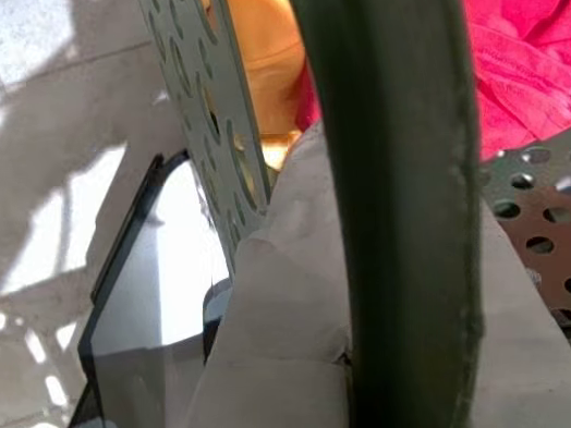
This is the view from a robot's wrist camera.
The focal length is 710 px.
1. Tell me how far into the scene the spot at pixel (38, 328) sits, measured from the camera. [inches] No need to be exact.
I'd say 31 inches.
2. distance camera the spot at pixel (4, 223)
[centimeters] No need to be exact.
Close to 77 centimeters.
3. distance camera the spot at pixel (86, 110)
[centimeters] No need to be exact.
About 76 centimeters from the camera.
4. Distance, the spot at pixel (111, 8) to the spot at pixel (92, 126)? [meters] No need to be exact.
Roughly 0.13 meters.
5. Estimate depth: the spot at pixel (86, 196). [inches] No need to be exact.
31 inches, roughly.
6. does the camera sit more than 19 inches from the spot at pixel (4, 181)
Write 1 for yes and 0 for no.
1
